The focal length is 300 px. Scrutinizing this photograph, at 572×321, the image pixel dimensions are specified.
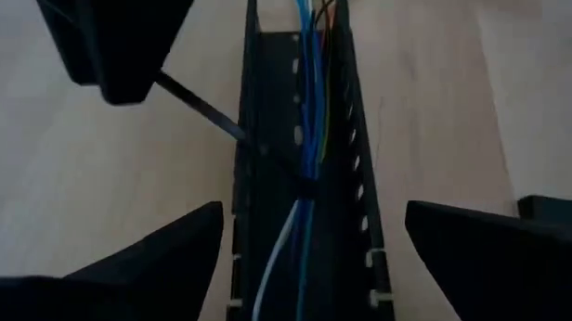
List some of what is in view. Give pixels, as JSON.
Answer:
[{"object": "ziptie", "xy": [206, 110]}, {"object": "black slotted channel", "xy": [299, 169]}, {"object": "cables", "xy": [306, 103]}]

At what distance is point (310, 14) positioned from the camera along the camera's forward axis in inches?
7.77

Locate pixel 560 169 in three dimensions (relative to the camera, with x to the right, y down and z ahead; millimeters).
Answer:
(137, 4, 146)

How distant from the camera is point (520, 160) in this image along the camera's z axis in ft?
0.490

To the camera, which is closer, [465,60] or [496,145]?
[496,145]

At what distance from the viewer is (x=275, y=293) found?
122 millimetres

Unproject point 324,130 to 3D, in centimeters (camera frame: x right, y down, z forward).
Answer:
(2.0, -1.5, 15.4)

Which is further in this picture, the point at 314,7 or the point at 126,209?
the point at 314,7

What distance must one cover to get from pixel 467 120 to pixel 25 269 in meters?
0.234

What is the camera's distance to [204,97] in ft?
0.588

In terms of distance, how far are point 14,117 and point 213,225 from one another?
0.585 feet

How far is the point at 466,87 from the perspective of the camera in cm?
17.1

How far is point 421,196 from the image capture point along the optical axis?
5.70 inches

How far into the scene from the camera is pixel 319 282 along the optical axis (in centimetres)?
12.3

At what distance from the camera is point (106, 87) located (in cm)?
8.3

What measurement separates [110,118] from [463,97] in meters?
0.205

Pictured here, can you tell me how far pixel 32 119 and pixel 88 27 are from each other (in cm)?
14.7

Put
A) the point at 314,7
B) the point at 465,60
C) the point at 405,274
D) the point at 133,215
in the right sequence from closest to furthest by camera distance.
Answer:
the point at 405,274
the point at 133,215
the point at 465,60
the point at 314,7
